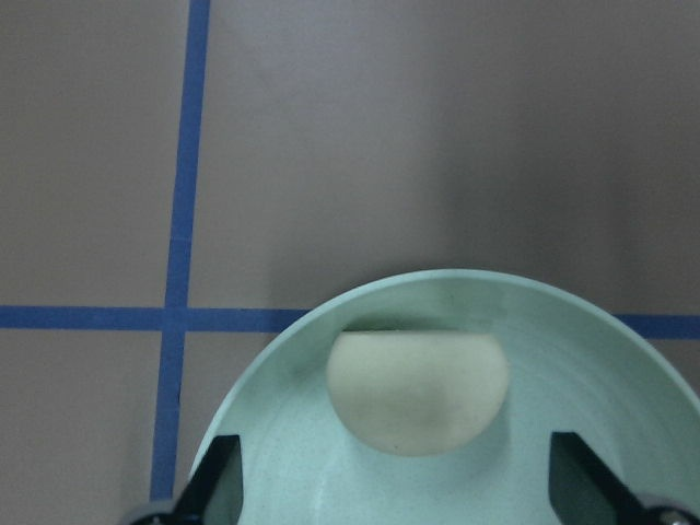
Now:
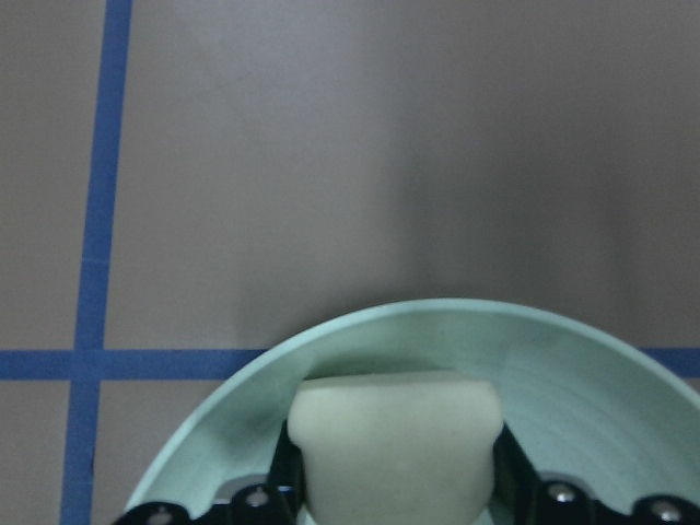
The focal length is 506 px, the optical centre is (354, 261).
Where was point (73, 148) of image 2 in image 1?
[162, 149]
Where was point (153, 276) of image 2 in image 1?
[225, 251]
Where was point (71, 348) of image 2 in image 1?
[162, 306]
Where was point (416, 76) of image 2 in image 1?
[435, 92]
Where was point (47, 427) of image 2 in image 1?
[144, 366]
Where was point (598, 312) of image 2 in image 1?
[581, 284]
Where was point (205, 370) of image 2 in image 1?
[266, 325]
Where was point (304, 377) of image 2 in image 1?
[343, 330]
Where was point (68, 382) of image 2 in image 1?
[160, 332]
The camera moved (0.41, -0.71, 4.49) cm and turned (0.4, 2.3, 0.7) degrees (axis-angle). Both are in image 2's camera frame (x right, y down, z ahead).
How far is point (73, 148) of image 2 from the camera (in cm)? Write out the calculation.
In image 1: (162, 149)
Lens distortion: small
Without the rotation = (162, 149) rotated by (-0.4, -2.3, -0.7) degrees = (137, 153)
Parallax in x = 137 − 73 = 64 px
Pixels from centre = 137 − 354 = -217 px
Depth = (focal length × move right − pixels from centre × move ahead) ÷ parallax = (506 × 0.41 − (-217) × 4.49) ÷ 64 = (207.46 − (-974.33)) ÷ 64 = 1181.79 ÷ 64 = 18.5 cm
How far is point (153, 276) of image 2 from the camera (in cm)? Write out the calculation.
In image 1: (225, 251)
Lens distortion: small
Without the rotation = (225, 251) rotated by (-0.4, -2.3, -0.7) degrees = (203, 256)
Parallax in x = 203 − 153 = 50 px
Pixels from centre = 203 − 354 = -151 px
Depth = (focal length × move right − pixels from centre × move ahead) ÷ parallax = (506 × 0.41 − (-151) × 4.49) ÷ 50 = (207.46 − (-677.99)) ÷ 50 = 885.45 ÷ 50 = 17.7 cm
